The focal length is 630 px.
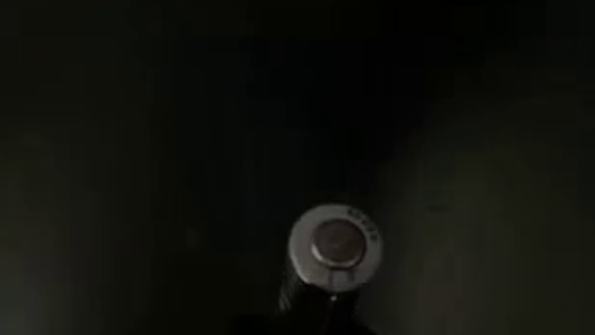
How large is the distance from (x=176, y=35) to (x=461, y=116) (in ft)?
0.19

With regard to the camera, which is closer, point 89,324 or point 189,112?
point 189,112

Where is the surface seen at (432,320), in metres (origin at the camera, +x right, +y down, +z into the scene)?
(0.032, 0.037, 0.149)

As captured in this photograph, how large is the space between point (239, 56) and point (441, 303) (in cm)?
7.3

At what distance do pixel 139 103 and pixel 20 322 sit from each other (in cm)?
8.8

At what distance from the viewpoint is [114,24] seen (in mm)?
130

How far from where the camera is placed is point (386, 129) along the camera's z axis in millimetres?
130

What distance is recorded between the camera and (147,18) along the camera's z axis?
0.13 metres

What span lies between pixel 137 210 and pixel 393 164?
0.06m

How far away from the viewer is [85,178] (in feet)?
0.49

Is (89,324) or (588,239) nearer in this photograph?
(588,239)

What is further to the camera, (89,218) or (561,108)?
(89,218)

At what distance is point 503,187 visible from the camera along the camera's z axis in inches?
5.14

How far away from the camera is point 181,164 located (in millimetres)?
142

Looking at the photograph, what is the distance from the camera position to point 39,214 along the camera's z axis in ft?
0.52

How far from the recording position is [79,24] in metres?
0.13

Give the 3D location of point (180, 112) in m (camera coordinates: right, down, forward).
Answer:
(-0.026, -0.012, 0.136)
